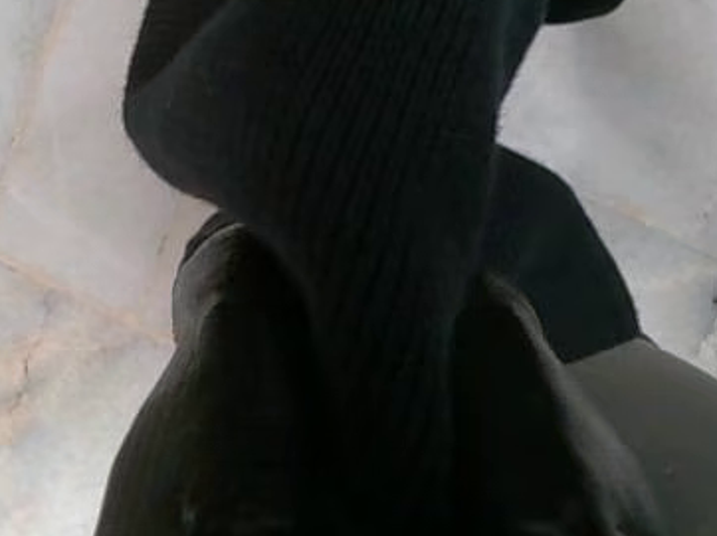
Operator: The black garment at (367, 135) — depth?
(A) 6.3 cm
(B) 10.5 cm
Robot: A
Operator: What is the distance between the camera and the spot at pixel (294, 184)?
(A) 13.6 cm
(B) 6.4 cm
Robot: B
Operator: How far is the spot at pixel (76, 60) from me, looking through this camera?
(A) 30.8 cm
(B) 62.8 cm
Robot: B
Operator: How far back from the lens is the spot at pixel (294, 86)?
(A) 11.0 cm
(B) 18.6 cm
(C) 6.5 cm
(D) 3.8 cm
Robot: C
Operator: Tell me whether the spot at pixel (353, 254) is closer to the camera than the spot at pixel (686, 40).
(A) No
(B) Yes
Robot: B
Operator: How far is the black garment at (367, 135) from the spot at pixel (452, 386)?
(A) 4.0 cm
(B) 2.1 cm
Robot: B
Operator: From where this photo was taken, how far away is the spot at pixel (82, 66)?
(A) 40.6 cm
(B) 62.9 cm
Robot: B
